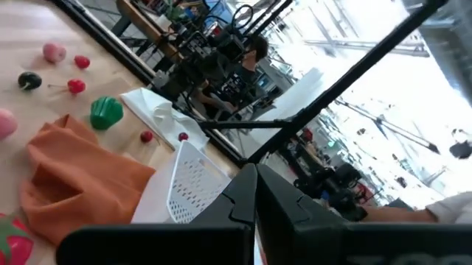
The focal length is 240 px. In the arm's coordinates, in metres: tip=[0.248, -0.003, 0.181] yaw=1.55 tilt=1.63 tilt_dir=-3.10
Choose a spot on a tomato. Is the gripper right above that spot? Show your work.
Tomato: at (17, 243)
Where the gripper would land: below the image
Error right in the image: about -0.061 m
Error up in the image: about 0.031 m
Image right, in the arm's axes = (cos(yaw), sin(yaw)) = (cos(1.55), sin(1.55)) = (0.021, 1.000)
Image up, in the arm's axes = (-sin(yaw), cos(yaw)) = (-1.000, 0.021)
Move = error right * image right + error up * image up = -0.061 * (0.021, 1.000) + 0.031 * (-1.000, 0.021) = (-0.032, -0.060) m
Goal = tip + move = (0.248, -0.003) + (-0.032, -0.060) = (0.216, -0.063) m
Length of the move = sqrt((-0.032)^2 + (-0.060)^2) = 0.068 m
Lined up (within 0.02 m)? 0.068 >= 0.02, so no
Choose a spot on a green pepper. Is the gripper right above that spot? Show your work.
Green pepper: at (107, 107)
Where the gripper would land: below the image
Error right in the image: about -0.145 m
Error up in the image: about 0.279 m
Image right, in the arm's axes = (cos(yaw), sin(yaw)) = (cos(1.55), sin(1.55)) = (0.021, 1.000)
Image up, in the arm's axes = (-sin(yaw), cos(yaw)) = (-1.000, 0.021)
Move = error right * image right + error up * image up = -0.145 * (0.021, 1.000) + 0.279 * (-1.000, 0.021) = (-0.282, -0.139) m
Goal = tip + move = (0.248, -0.003) + (-0.282, -0.139) = (-0.034, -0.142) m
Length of the move = sqrt((-0.282)^2 + (-0.139)^2) = 0.314 m
Lined up (within 0.02 m)? 0.314 >= 0.02, so no
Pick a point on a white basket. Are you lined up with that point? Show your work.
White basket: at (190, 179)
Where the gripper would land: below the image
Error right in the image: about 0.034 m
Error up in the image: about 0.269 m
Image right, in the arm's axes = (cos(yaw), sin(yaw)) = (cos(1.55), sin(1.55)) = (0.021, 1.000)
Image up, in the arm's axes = (-sin(yaw), cos(yaw)) = (-1.000, 0.021)
Move = error right * image right + error up * image up = 0.034 * (0.021, 1.000) + 0.269 * (-1.000, 0.021) = (-0.268, 0.040) m
Goal = tip + move = (0.248, -0.003) + (-0.268, 0.040) = (-0.020, 0.037) m
Length of the move = sqrt((-0.268)^2 + 0.040^2) = 0.271 m
Lined up (within 0.02 m)? 0.271 >= 0.02, so no
